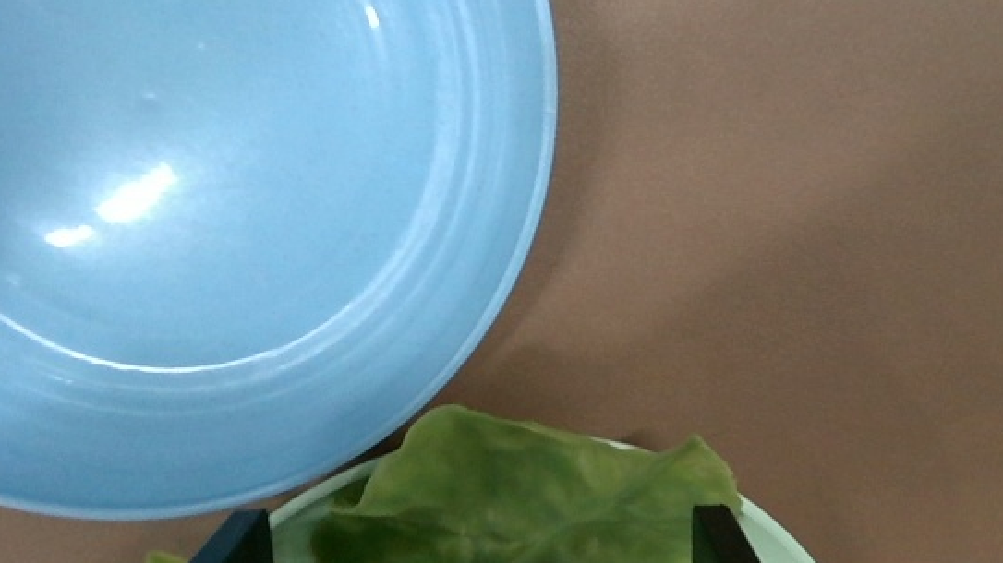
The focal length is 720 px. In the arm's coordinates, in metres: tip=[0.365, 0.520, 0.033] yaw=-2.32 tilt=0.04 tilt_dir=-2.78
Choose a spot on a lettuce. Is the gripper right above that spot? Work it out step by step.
Lettuce: pixel (507, 551)
Spot straight below the gripper: (484, 504)
Offset right in the image ~ 0.006 m
Offset up in the image ~ -0.016 m
Image right, in the arm's axes = (cos(yaw), sin(yaw)) = (cos(-2.32), sin(-2.32)) = (-0.681, -0.732)
Image up, in the arm's axes = (-sin(yaw), cos(yaw)) = (0.732, -0.681)
Move = offset right * image right + offset up * image up = 0.006 * (-0.681, -0.732) + (-0.016) * (0.732, -0.681) = (-0.016, 0.007) m
Target = tip + move = (0.365, 0.520) + (-0.016, 0.007) = (0.349, 0.527) m
Length of the move = sqrt((-0.016)**2 + 0.007**2) = 0.017 m
Lined up (within 0.02 m)? 0.017 < 0.02, so yes
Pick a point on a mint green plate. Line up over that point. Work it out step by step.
Mint green plate: pixel (782, 554)
Spot straight below the gripper: (484, 504)
Offset right in the image ~ 0.076 m
Offset up in the image ~ -0.018 m
Image right, in the arm's axes = (cos(yaw), sin(yaw)) = (cos(-2.32), sin(-2.32)) = (-0.681, -0.732)
Image up, in the arm's axes = (-sin(yaw), cos(yaw)) = (0.732, -0.681)
Move = offset right * image right + offset up * image up = 0.076 * (-0.681, -0.732) + (-0.018) * (0.732, -0.681) = (-0.065, -0.043) m
Target = tip + move = (0.365, 0.520) + (-0.065, -0.043) = (0.300, 0.477) m
Length of the move = sqrt((-0.065)**2 + (-0.043)**2) = 0.078 m
Lined up before moving (within 0.02 m)? 0.078 >= 0.02, so no
